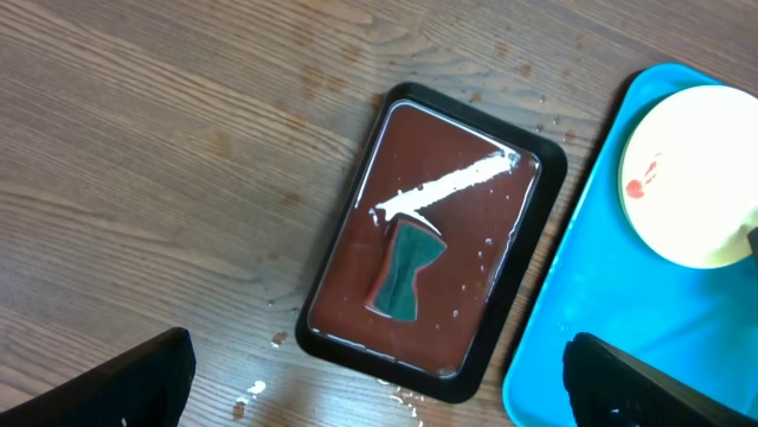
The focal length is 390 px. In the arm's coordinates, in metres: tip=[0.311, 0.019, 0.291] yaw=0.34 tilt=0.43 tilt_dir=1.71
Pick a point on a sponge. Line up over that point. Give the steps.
Sponge: at (417, 247)
Spot straight below the gripper: (353, 236)
Offset right in the image ≈ 0.065 m
Offset up in the image ≈ -0.011 m
Image right, in the arm's axes = (cos(yaw), sin(yaw)) = (cos(0.34), sin(0.34)) = (0.943, 0.333)
Image up, in the arm's axes = (-sin(yaw), cos(yaw)) = (-0.333, 0.943)
Move = offset right * image right + offset up * image up = 0.065 * (0.943, 0.333) + (-0.011) * (-0.333, 0.943) = (0.065, 0.011) m
Goal = tip + move = (0.311, 0.019) + (0.065, 0.011) = (0.376, 0.030) m
Length of the move = sqrt(0.065^2 + 0.011^2) = 0.066 m
Lined up before moving (within 0.02 m)? 0.066 >= 0.02, so no
